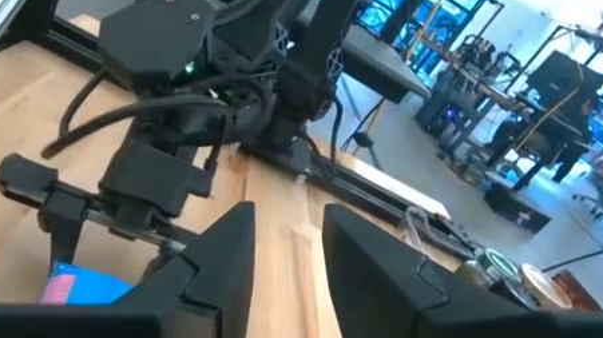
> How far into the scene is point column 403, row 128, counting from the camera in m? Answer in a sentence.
The z-distance from the camera to point column 403, row 128 is 4.92 m.
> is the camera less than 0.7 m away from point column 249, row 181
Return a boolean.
true
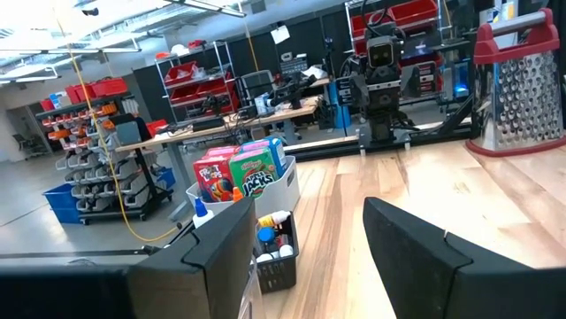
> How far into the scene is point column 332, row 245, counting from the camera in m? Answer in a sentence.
The z-distance from the camera to point column 332, row 245 is 0.41 m.
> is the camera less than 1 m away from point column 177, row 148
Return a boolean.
false
